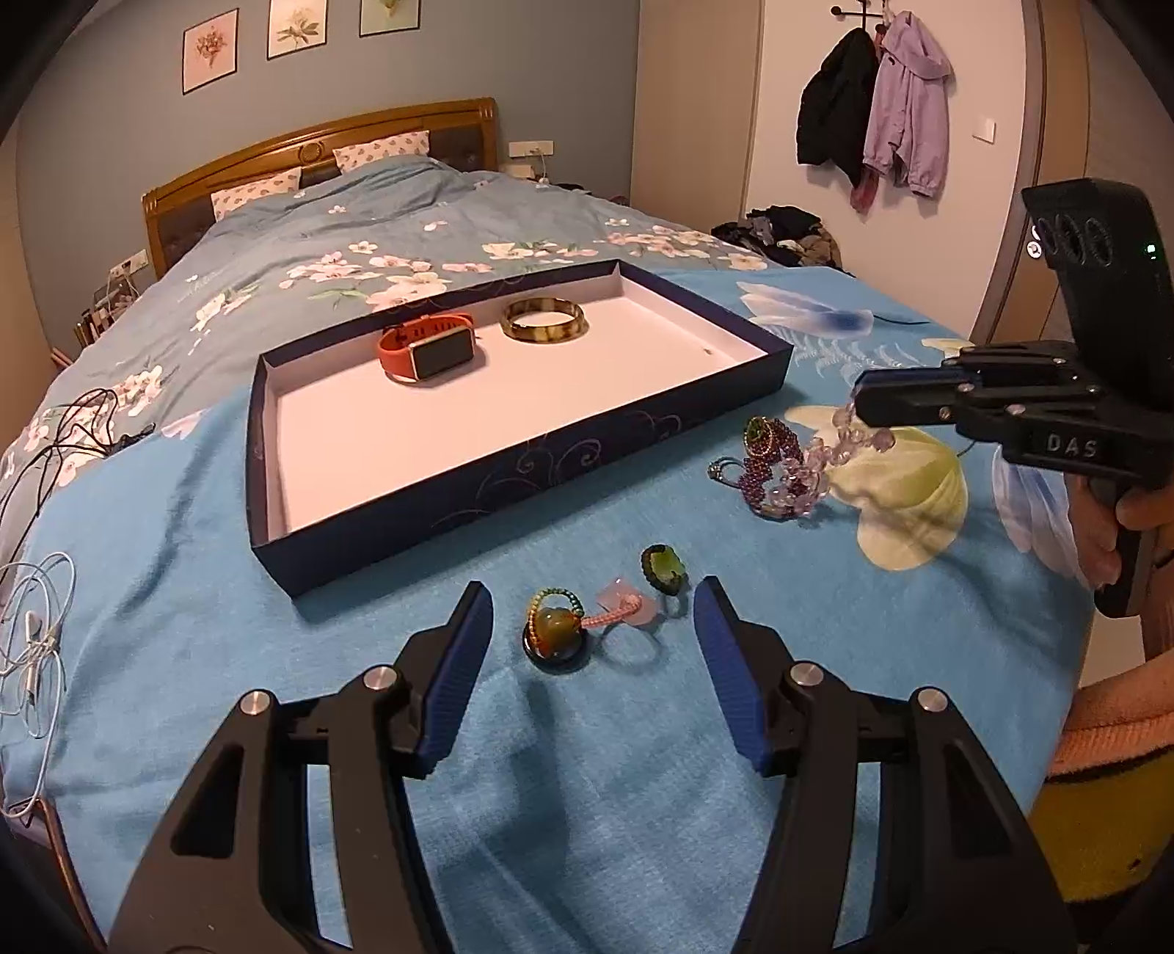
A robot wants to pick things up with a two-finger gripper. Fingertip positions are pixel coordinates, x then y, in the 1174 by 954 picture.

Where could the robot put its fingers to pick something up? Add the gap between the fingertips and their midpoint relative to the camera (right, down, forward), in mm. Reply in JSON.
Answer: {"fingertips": [[550, 551], [588, 710]], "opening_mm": 64, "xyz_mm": [-9, 51, 147]}

